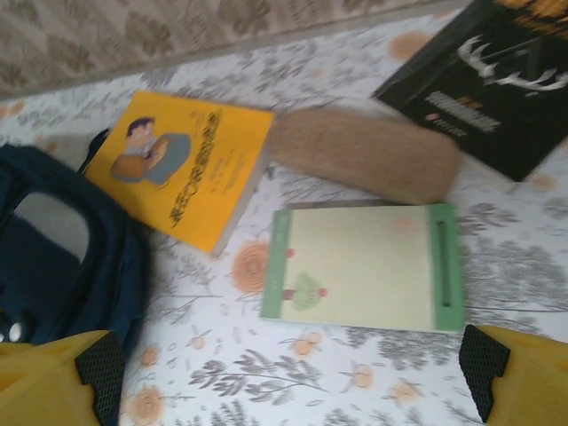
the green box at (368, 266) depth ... 255 mm.
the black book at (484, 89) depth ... 292 mm.
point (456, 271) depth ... 235 mm.
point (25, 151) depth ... 360 mm.
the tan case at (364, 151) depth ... 272 mm.
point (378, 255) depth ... 256 mm.
